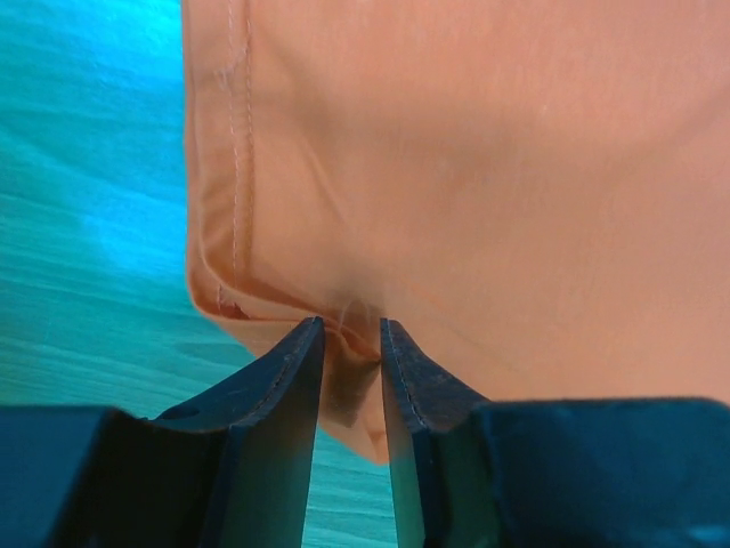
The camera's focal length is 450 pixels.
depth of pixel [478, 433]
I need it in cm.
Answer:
3.6
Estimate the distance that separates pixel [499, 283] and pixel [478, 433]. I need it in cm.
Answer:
13.5
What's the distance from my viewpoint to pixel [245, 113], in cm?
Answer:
14.2
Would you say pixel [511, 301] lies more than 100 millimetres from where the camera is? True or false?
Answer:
true
